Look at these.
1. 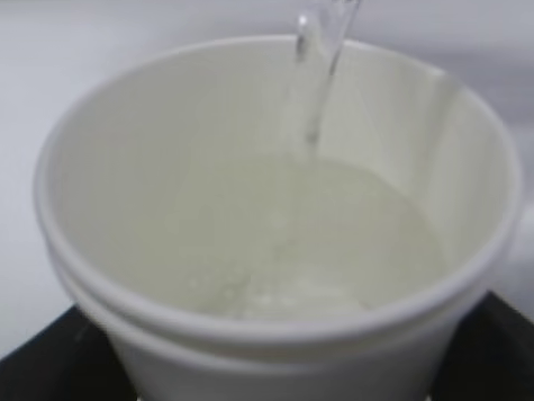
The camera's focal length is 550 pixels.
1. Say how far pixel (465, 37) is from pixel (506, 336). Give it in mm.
Just about 237 millimeters.
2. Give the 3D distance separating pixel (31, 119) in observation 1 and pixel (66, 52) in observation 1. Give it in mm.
It's about 58 millimeters.
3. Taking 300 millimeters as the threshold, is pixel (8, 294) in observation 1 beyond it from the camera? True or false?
False
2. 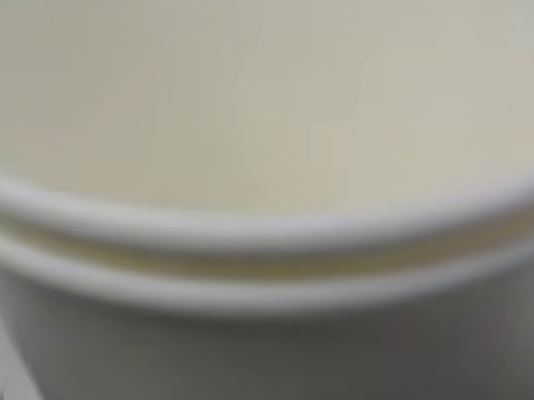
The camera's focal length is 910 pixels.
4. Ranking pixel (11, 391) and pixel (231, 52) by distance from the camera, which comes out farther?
I'd go with pixel (11, 391).
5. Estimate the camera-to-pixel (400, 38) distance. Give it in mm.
It's about 113 millimeters away.
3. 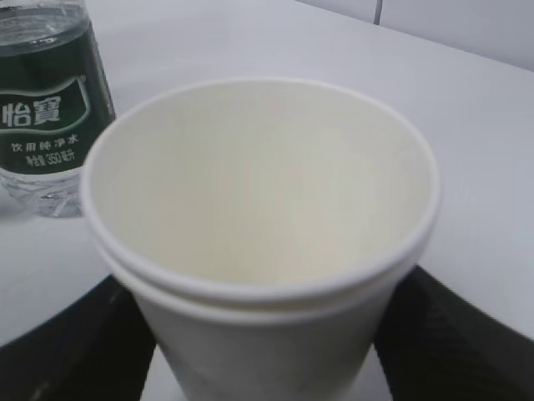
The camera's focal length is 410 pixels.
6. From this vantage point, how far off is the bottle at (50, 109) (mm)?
I'd estimate 166 millimeters.
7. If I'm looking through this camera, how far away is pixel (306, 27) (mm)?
The camera is 420 millimeters from pixel (306, 27).
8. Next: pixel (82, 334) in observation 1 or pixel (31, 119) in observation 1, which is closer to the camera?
Going with pixel (82, 334) in observation 1.
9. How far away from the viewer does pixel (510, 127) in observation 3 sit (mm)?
Estimated at 264 millimeters.
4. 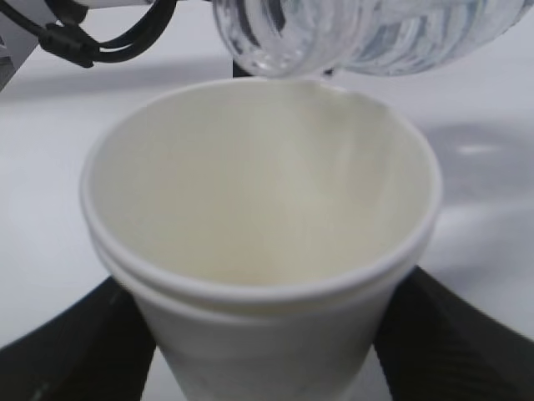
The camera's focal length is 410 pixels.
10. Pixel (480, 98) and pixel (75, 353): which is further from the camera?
Pixel (480, 98) is further.
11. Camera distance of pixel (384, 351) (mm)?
Looks like 103 millimeters.
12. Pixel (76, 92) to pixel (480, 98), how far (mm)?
roughly 327 millimeters
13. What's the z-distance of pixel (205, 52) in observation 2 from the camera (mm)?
The depth is 116 millimeters.
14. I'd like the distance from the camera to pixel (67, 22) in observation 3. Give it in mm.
Approximately 165 millimeters.
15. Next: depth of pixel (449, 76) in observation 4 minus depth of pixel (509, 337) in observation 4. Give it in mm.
Around 274 millimeters, I think.
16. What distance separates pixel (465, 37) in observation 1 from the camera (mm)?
It's roughly 283 millimeters from the lens.
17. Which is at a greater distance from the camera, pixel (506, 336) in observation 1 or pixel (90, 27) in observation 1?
That would be pixel (90, 27) in observation 1.
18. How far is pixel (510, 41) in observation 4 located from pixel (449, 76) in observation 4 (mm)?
It comes to 110 millimeters.
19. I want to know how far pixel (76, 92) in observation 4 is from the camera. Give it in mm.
Around 352 millimeters.
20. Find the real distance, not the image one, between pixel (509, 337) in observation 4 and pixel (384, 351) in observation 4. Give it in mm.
Roughly 38 millimeters.
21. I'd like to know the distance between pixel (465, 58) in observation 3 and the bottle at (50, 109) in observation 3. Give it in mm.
That's roughly 322 millimeters.
